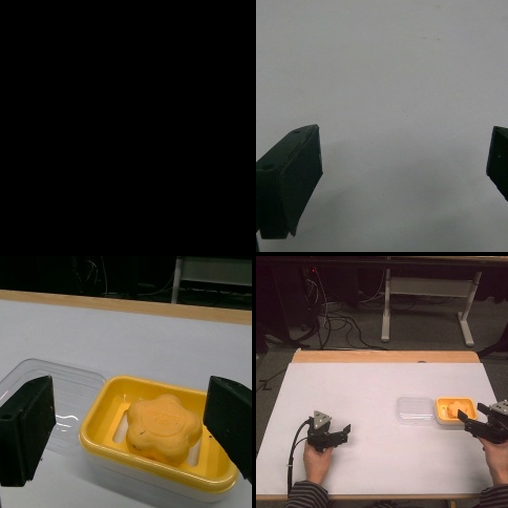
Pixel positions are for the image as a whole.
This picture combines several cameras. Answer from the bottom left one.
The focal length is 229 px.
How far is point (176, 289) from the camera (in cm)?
142.1
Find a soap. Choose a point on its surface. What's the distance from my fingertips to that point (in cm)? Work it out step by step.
Where the fingertips would meet: at (127, 395), depth ~ 11.2 cm
Soap: at (164, 427), depth ~ 18.3 cm
Forward = object depth - fingertip depth = 18.3 - 11.2 = 7.1 cm
Right of the fingertips ~ 3.5 cm
Down from the fingertips ~ 3.0 cm
Total distance = sqrt(forward**2 + right**2 + down**2) = sqrt(7.1**2 + 3.5**2 + 3.0**2) = 8.5 cm
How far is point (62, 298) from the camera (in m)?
0.531
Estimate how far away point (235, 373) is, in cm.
28.5
